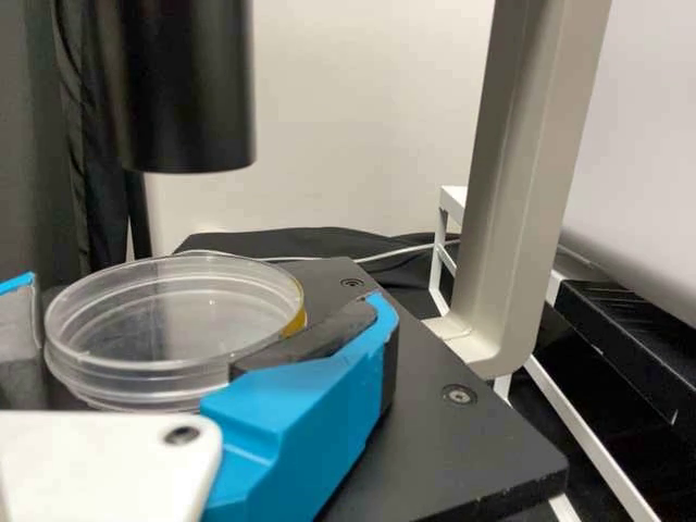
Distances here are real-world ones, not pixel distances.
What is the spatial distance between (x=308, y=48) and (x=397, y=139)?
8.66 inches

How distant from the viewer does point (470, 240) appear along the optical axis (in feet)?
0.76

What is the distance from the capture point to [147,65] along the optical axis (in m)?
0.12

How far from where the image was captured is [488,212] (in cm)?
21.8

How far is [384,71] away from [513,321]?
0.72 metres

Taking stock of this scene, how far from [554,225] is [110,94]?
0.17 metres

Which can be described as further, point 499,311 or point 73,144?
point 73,144

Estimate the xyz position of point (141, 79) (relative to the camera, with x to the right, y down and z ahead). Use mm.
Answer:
(-49, -43, 119)

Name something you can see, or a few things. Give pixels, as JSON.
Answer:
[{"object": "black stage", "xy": [457, 440]}, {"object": "dish", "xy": [164, 315]}, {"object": "black cylinder", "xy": [186, 88]}]

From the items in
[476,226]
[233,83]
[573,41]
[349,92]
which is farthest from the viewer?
[349,92]

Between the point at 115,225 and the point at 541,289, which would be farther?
the point at 115,225

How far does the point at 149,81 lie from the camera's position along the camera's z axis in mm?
119

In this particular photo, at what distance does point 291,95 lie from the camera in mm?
843

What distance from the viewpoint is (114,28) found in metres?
0.12

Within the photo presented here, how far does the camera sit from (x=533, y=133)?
0.627ft

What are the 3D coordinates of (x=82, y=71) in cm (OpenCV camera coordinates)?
(-43.5, -30.9, 81.6)

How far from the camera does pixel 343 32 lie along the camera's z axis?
31.96 inches
